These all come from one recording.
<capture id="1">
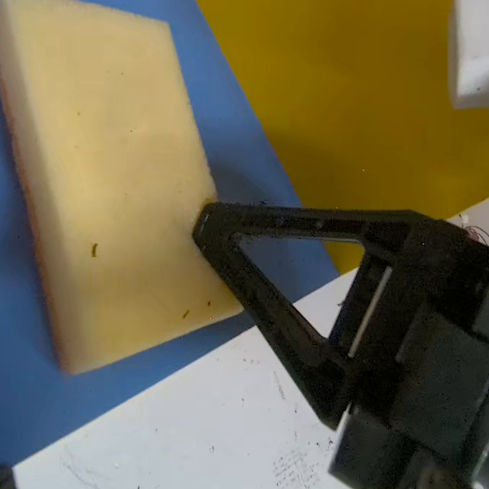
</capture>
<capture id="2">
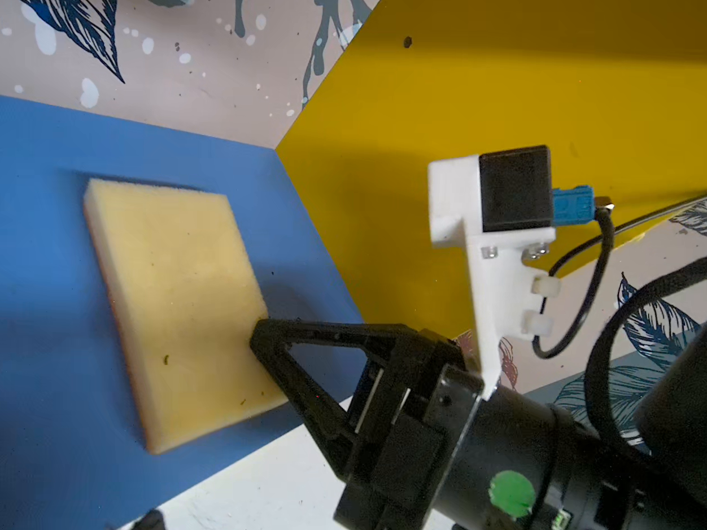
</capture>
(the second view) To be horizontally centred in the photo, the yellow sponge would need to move right.
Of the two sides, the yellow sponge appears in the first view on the left.
